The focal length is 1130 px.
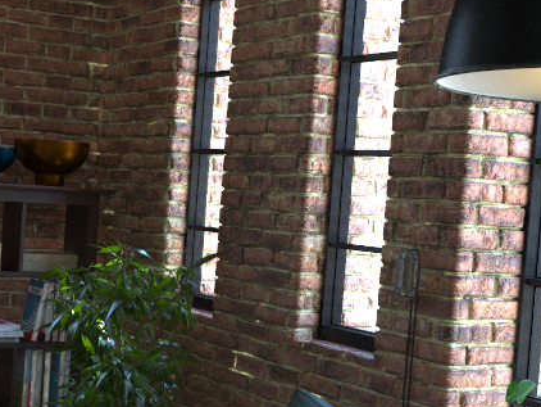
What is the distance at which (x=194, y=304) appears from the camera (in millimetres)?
4545

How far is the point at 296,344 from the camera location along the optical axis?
379cm

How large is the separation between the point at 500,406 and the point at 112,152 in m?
2.29

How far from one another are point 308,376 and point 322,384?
8 cm

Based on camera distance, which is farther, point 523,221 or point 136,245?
point 136,245

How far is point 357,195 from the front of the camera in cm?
381

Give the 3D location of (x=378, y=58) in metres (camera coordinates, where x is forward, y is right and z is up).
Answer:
(3.74, 0.34, 0.46)

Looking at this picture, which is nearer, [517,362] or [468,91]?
[468,91]

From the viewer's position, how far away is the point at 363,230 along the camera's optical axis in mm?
3774

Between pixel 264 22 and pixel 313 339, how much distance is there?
1.13m

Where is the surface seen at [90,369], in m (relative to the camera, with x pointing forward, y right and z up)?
(3.79, -0.61, -0.56)

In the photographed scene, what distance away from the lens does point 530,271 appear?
132 inches

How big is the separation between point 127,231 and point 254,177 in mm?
981

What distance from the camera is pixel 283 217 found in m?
3.89

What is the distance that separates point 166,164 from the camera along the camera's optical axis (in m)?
4.59

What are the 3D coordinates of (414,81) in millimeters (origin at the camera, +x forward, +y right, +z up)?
(3395, 411, 353)

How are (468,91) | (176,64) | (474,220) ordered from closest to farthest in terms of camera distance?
1. (468,91)
2. (474,220)
3. (176,64)

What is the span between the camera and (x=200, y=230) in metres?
4.60

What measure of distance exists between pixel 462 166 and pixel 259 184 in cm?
98

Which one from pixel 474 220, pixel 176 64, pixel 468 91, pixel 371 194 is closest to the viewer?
pixel 468 91

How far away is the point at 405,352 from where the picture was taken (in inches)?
132

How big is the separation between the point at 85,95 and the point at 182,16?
0.75 meters

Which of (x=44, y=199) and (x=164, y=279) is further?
(x=44, y=199)
